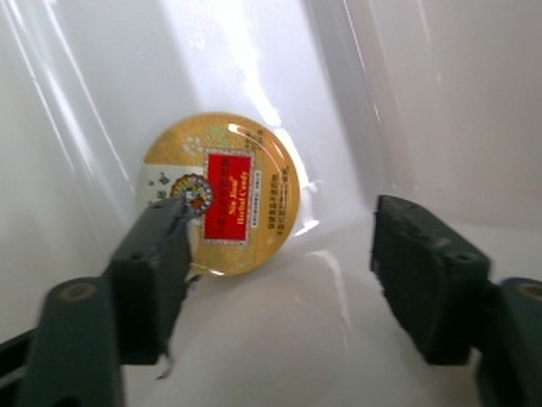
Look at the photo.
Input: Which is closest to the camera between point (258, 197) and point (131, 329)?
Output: point (131, 329)
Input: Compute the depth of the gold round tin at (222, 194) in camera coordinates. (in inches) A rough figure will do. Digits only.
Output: 6
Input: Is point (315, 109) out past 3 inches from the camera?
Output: Yes
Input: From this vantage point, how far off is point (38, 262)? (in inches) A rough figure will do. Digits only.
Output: 6
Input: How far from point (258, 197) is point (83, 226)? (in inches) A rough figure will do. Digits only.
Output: 3
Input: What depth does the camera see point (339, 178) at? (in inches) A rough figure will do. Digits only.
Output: 7
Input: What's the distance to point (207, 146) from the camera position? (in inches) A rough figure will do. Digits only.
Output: 6
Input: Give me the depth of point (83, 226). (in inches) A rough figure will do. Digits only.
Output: 7
